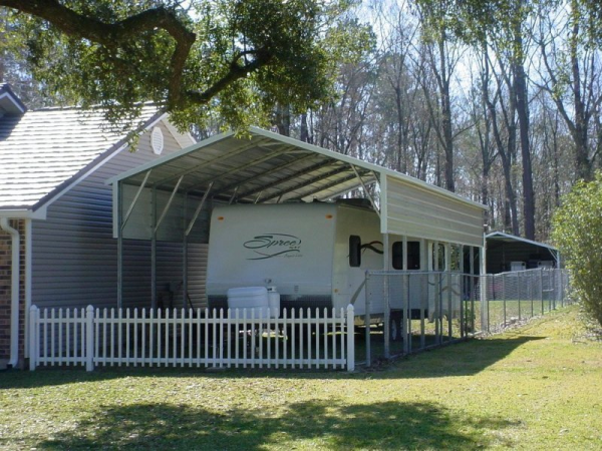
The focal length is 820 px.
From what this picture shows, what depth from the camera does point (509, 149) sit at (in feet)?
157

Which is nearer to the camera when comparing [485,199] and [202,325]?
[202,325]

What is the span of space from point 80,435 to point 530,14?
8.16 metres

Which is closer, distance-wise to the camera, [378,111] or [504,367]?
[504,367]

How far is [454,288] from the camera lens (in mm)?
18125

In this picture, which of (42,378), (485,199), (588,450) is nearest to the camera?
(588,450)

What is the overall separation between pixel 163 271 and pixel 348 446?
1222 cm

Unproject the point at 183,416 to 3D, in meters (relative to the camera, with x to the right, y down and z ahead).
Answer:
(-1.33, 2.15, 9.27)

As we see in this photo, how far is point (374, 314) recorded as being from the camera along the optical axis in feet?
54.2

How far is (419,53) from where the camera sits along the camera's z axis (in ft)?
141

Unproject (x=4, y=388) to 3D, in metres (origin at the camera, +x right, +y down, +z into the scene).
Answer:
(-4.24, 2.33, 11.76)

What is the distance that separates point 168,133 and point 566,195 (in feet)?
31.4

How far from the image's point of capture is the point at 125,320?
13539 millimetres

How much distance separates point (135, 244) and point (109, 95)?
230 inches

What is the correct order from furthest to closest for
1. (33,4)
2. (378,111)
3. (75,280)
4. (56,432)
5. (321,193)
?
(378,111) > (321,193) > (75,280) > (33,4) > (56,432)

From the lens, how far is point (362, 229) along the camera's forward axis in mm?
17016

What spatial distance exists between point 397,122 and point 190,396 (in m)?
37.8

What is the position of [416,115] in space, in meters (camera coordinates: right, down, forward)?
(6.73, -6.38, 47.81)

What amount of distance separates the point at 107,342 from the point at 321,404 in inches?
321

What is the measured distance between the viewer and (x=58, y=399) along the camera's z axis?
10547 mm

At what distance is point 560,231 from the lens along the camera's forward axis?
17.5 meters

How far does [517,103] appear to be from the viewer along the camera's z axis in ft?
138

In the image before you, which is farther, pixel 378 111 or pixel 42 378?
pixel 378 111
